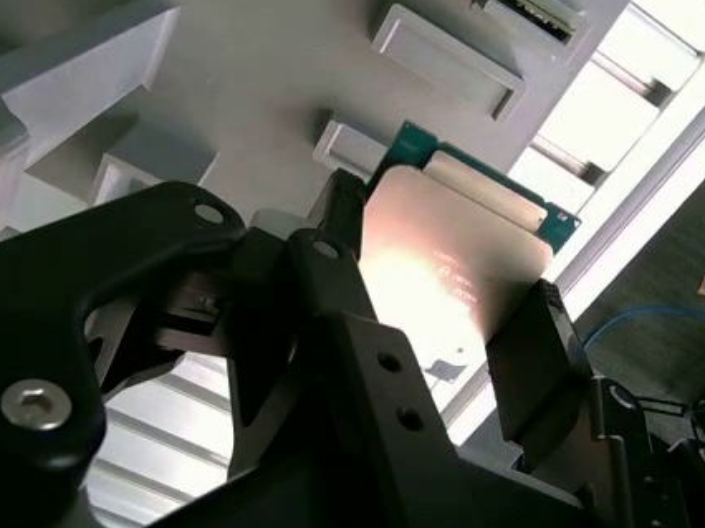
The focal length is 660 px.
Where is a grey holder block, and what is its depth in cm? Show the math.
Pixel: (406, 35)
Edges: (383, 24), (517, 103)
Size in the image = √((517 − 383)² + (103 − 24)²) = 156 px
Real size ≈ 5.7 cm
Depth = focal length × real size / size in the image = 660 × 5.7 / 156 = 24.1 cm
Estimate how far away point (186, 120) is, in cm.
26.1
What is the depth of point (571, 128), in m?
0.27
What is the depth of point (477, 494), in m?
0.09
